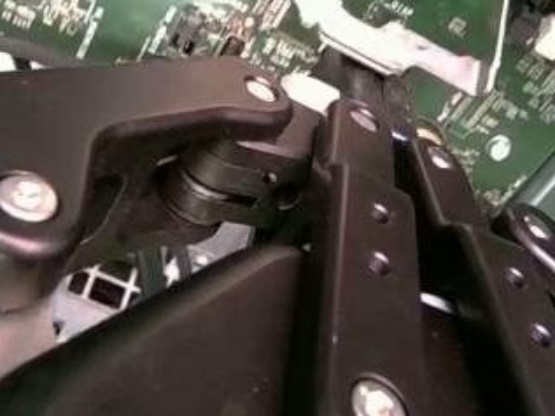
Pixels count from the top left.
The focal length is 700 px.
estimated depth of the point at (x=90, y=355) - 6.5 centimetres
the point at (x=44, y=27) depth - 19.7 centimetres
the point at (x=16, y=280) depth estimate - 7.0 centimetres
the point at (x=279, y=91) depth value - 12.0 centimetres
